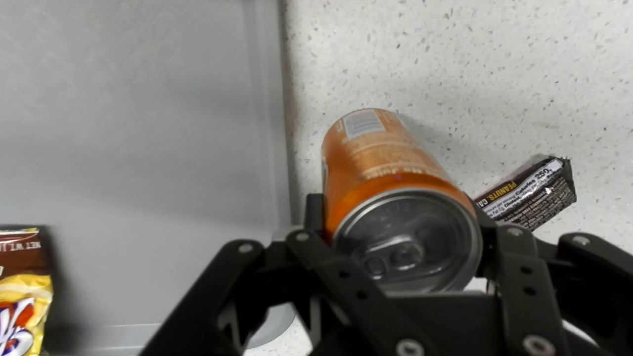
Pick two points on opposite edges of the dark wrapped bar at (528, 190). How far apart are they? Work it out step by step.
Physical size ≈ 3.7 cm
Edges: (516, 171), (548, 219)
Size in pixels = sqrt((548 - 516)^2 + (219 - 171)^2) = 58 px
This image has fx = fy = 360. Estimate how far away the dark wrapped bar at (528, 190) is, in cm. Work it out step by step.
Distance from the camera = focal length * physical size / size in pixels = 360 * 3.7 / 58 = 23.0 cm
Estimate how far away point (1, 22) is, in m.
0.188
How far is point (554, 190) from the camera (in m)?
0.228
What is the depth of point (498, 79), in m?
0.215
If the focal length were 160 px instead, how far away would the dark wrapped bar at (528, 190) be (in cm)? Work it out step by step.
Distance from the camera = focal length * physical size / size in pixels = 160 * 3.7 / 58 = 10.2 cm
